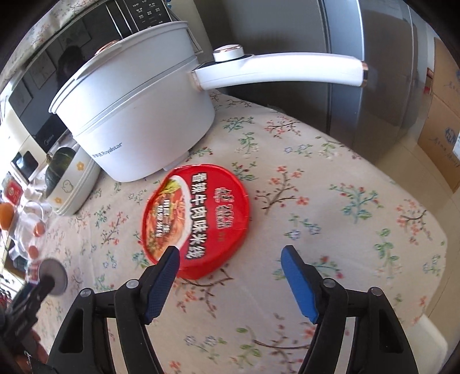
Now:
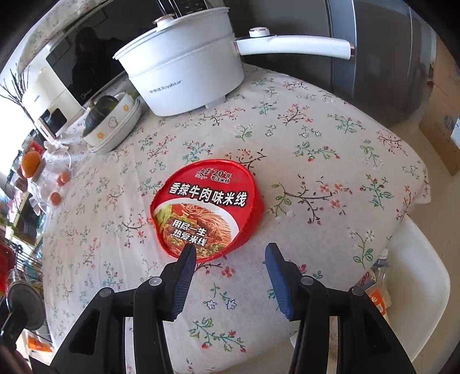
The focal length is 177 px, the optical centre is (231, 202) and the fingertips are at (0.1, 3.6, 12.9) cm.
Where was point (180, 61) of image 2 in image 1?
[121, 111]
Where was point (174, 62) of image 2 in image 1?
[113, 114]
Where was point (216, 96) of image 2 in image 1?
[176, 156]
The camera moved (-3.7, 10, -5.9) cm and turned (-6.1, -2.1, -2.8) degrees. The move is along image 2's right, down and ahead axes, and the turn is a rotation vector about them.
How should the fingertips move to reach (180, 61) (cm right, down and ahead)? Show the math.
Same point in image 1: (121, 111)
Lens distortion: too large to triangulate
Depth by eye: about 19.3 cm
Right of the camera: about -7.5 cm
Down from the camera: about -21.1 cm
From the fingertips = (right, down, depth) - fingertips = (-7.5, -21.1, 19.3) - (0.1, 3.6, 12.9) = (-7.6, -24.7, 6.4) cm
Between the fingers? no
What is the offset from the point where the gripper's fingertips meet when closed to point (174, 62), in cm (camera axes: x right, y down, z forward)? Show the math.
Same point in image 1: (113, 114)
Lens distortion: too large to triangulate
Depth by eye: about 19.3 cm
Right of the camera: about -8.6 cm
Down from the camera: about -21.0 cm
From the fingertips = (right, down, depth) - fingertips = (-8.6, -21.0, 19.3) - (0.1, 3.6, 12.9) = (-8.7, -24.6, 6.4) cm
Between the fingers? no
